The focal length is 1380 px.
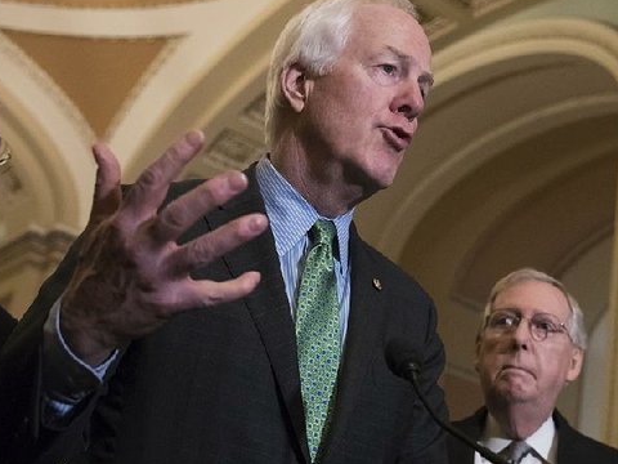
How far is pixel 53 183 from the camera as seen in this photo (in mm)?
11083

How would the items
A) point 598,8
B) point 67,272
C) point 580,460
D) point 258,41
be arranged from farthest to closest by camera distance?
point 258,41
point 598,8
point 580,460
point 67,272

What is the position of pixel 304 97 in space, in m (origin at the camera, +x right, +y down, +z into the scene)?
(-0.01, -0.22, 2.31)

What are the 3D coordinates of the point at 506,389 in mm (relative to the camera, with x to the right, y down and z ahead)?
(470, 375, 3265)

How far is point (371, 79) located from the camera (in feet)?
7.42

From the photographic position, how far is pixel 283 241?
7.02ft

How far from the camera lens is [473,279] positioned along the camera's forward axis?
416 inches

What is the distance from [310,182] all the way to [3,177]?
960 cm

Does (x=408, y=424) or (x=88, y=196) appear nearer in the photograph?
(x=408, y=424)

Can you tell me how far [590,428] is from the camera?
35.0 feet

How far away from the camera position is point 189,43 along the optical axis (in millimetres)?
10499

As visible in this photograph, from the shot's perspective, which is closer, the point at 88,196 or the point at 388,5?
the point at 388,5

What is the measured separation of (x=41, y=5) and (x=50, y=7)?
72 mm

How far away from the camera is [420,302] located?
2300mm

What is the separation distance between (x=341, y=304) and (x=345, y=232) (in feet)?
0.45

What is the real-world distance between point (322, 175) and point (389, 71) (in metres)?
0.22

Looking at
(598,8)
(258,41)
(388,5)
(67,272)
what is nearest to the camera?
(67,272)

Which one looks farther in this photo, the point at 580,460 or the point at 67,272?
the point at 580,460

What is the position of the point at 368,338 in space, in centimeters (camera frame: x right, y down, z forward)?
(9, 16, 210)

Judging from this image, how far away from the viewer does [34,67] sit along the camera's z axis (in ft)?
35.9

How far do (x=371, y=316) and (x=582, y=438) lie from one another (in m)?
1.28

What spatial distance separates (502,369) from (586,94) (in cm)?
633

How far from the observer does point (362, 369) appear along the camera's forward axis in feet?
6.76
